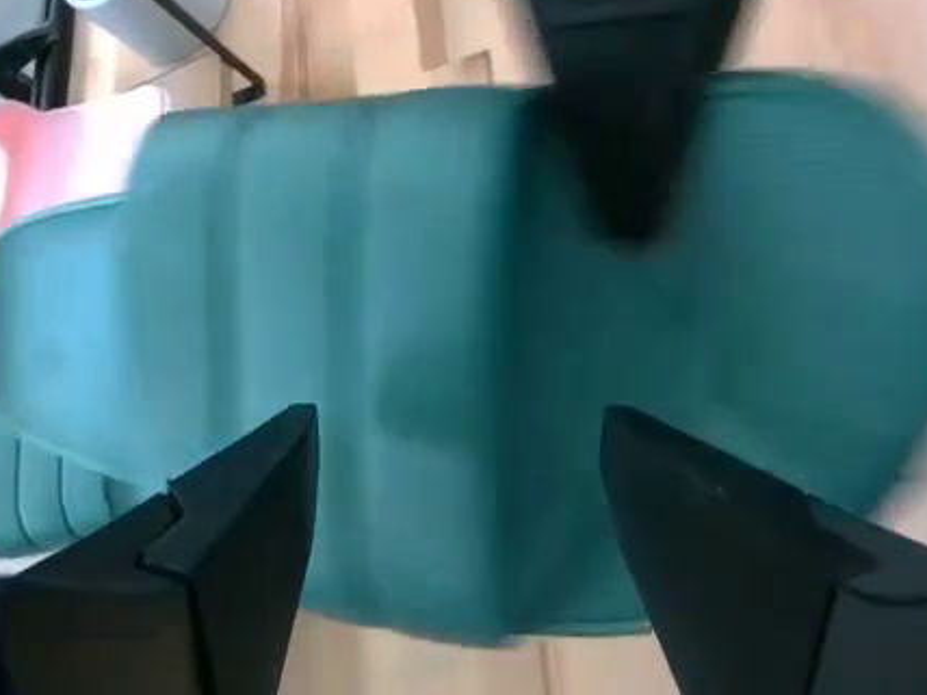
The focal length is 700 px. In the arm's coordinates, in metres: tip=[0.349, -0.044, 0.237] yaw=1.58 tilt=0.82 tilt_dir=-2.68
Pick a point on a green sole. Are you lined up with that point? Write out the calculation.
Green sole: pixel (455, 328)
Where the gripper would land, going straight down: (471, 438)
Error right in the picture ≈ 0.000 m
Error up in the picture ≈ 0.016 m
Picture right, in the arm's axes = (cos(yaw), sin(yaw)) = (cos(1.58), sin(1.58)) = (-0.009, 1.000)
Picture up, in the arm's axes = (-sin(yaw), cos(yaw)) = (-1.000, -0.009)
Move = error right · picture right + error up · picture up = 0.000 · (-0.009, 1.000) + 0.016 · (-1.000, -0.009) = (-0.016, 0.000) m
Target = tip + move = (0.349, -0.044) + (-0.016, 0.000) = (0.333, -0.044) m
Distance to move = √((-0.016)² + 0.000²) = 0.016 m
Lined up (within 0.02 m)? 0.016 < 0.02, so yes
